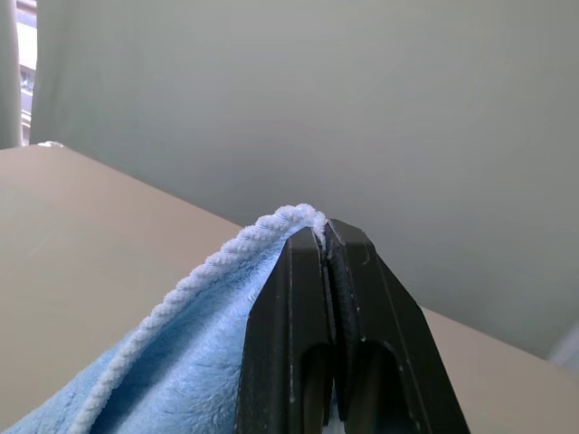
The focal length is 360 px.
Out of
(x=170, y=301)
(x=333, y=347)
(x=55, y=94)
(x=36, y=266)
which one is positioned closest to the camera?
(x=333, y=347)

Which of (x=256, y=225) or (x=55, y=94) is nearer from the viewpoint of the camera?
(x=256, y=225)

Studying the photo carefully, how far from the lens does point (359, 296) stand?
0.066 m

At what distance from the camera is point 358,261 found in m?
0.074

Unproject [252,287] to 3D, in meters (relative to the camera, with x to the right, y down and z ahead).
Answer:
(-0.008, 0.018, 0.092)

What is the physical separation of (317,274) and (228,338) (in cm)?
3.2

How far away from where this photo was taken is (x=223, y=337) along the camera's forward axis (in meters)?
0.088

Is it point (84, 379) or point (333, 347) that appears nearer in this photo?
point (333, 347)

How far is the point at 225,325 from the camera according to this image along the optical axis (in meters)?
0.089

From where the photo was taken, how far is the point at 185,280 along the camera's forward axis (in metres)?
0.093

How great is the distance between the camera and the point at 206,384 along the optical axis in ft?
0.278

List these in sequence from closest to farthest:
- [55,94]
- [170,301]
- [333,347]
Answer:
[333,347] → [170,301] → [55,94]

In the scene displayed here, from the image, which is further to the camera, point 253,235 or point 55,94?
point 55,94

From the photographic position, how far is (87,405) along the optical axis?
88mm

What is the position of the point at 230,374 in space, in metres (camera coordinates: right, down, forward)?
(-0.013, 0.038, 0.085)

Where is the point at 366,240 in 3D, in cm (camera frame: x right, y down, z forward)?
(1.9, 0.6, 8.2)

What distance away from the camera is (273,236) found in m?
0.094

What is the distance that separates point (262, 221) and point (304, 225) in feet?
0.038

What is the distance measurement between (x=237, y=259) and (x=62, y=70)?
975 millimetres

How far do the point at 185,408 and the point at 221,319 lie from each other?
0.85 inches

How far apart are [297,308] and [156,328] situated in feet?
0.146

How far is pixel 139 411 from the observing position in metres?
0.088

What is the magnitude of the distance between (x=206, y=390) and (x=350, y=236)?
5.0 centimetres
